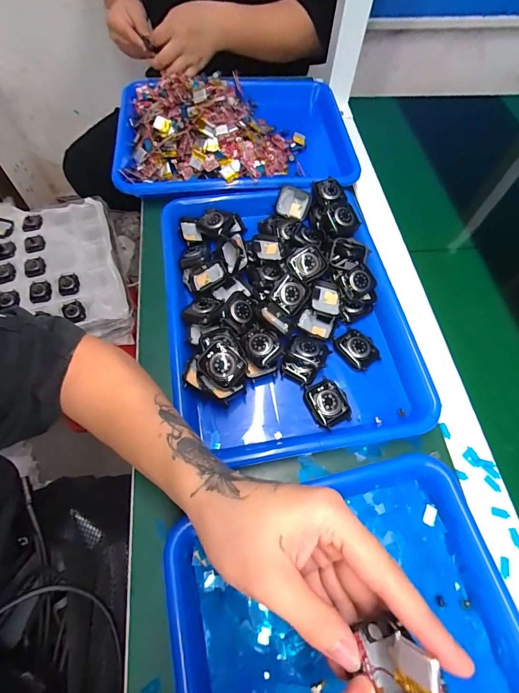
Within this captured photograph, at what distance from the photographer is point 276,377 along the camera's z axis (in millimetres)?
359

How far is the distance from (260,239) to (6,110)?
1188 millimetres

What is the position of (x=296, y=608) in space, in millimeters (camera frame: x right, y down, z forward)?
(19, 134, 178)

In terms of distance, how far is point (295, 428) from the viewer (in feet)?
1.122

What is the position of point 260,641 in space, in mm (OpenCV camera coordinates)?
(1, 224, 264)

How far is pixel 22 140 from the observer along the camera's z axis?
3.780 feet

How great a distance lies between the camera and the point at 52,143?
1.182 metres

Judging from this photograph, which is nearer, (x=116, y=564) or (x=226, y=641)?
(x=226, y=641)

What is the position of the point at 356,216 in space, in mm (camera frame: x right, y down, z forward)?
(120, -160, 431)

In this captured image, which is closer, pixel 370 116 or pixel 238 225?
pixel 238 225

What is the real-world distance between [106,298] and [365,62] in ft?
3.338

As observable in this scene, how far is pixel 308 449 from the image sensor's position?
0.308m

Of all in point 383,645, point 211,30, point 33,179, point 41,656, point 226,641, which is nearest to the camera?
point 383,645

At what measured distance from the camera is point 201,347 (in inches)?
13.70

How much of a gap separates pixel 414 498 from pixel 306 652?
149 millimetres

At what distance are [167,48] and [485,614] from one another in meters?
0.882

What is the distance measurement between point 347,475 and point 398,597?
0.449ft

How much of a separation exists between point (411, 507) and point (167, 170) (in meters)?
0.495

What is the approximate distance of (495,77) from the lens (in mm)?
1139

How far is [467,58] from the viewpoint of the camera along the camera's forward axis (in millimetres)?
1025

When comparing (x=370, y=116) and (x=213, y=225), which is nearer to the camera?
(x=213, y=225)

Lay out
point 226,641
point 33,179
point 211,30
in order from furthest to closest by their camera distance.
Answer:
1. point 33,179
2. point 211,30
3. point 226,641

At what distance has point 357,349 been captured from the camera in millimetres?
369
